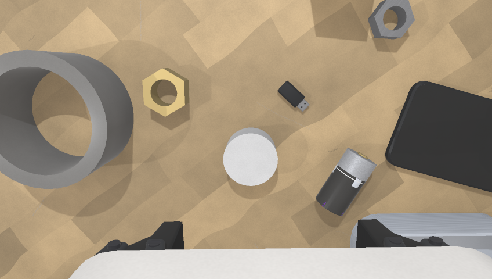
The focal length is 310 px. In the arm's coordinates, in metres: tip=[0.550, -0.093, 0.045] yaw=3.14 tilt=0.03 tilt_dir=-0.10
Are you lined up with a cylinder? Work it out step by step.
Cylinder: pixel (250, 157)
Going straight down, the gripper lands at: (263, 164)
Gap right in the picture ≈ -0.010 m
Gap up in the picture ≈ 0.006 m
Picture right, in the arm's axes = (cos(yaw), sin(yaw)) = (cos(3.14), sin(3.14)) = (-1.000, 0.002)
Picture up, in the arm's axes = (-sin(yaw), cos(yaw)) = (-0.002, -1.000)
Move = gap right · picture right + gap up · picture up = -0.010 · (-1.000, 0.002) + 0.006 · (-0.002, -1.000) = (0.010, -0.006) m
Target = tip + move = (0.550, -0.093) + (0.010, -0.006) = (0.560, -0.099) m
Length of the move = √(0.010² + (-0.006)²) = 0.012 m
Lined up (within 0.02 m)? 0.012 < 0.02, so yes
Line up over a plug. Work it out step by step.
Plug: pixel (293, 96)
Going straight down, the gripper lands at: (263, 164)
Gap right in the picture ≈ 0.024 m
Gap up in the picture ≈ 0.051 m
Picture right, in the arm's axes = (cos(yaw), sin(yaw)) = (cos(3.14), sin(3.14)) = (-1.000, 0.002)
Picture up, in the arm's axes = (-sin(yaw), cos(yaw)) = (-0.002, -1.000)
Move = gap right · picture right + gap up · picture up = 0.024 · (-1.000, 0.002) + 0.051 · (-0.002, -1.000) = (-0.024, -0.051) m
Target = tip + move = (0.550, -0.093) + (-0.024, -0.051) = (0.526, -0.144) m
Length of the move = √((-0.024)² + (-0.051)²) = 0.056 m
Lined up to begin with (within 0.02 m)? 0.056 ≥ 0.02, so no
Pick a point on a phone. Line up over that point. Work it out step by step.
Phone: pixel (444, 135)
Going straight down, the gripper lands at: (263, 164)
Gap right in the picture ≈ 0.146 m
Gap up in the picture ≈ 0.018 m
Picture right, in the arm's axes = (cos(yaw), sin(yaw)) = (cos(3.14), sin(3.14)) = (-1.000, 0.002)
Picture up, in the arm's axes = (-sin(yaw), cos(yaw)) = (-0.002, -1.000)
Move = gap right · picture right + gap up · picture up = 0.146 · (-1.000, 0.002) + 0.018 · (-0.002, -1.000) = (-0.146, -0.018) m
Target = tip + move = (0.550, -0.093) + (-0.146, -0.018) = (0.404, -0.111) m
Length of the move = √((-0.146)² + (-0.018)²) = 0.147 m
Lined up to begin with (within 0.02 m)? 0.147 ≥ 0.02, so no
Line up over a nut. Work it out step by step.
Nut: pixel (153, 95)
Going straight down, the gripper lands at: (263, 164)
Gap right in the picture ≈ -0.086 m
Gap up in the picture ≈ 0.054 m
Picture right, in the arm's axes = (cos(yaw), sin(yaw)) = (cos(3.14), sin(3.14)) = (-1.000, 0.002)
Picture up, in the arm's axes = (-sin(yaw), cos(yaw)) = (-0.002, -1.000)
Move = gap right · picture right + gap up · picture up = -0.086 · (-1.000, 0.002) + 0.054 · (-0.002, -1.000) = (0.086, -0.054) m
Target = tip + move = (0.550, -0.093) + (0.086, -0.054) = (0.636, -0.147) m
Length of the move = √(0.086² + (-0.054)²) = 0.102 m
Lined up to begin with (within 0.02 m)? 0.102 ≥ 0.02, so no
